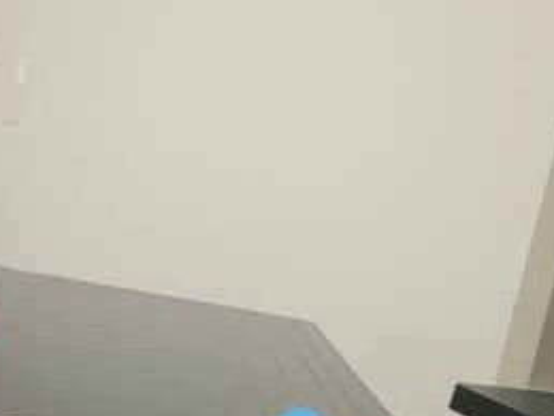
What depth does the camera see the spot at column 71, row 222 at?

38.2 inches.

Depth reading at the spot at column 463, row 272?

38.6 inches.

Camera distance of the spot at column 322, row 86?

37.3 inches.

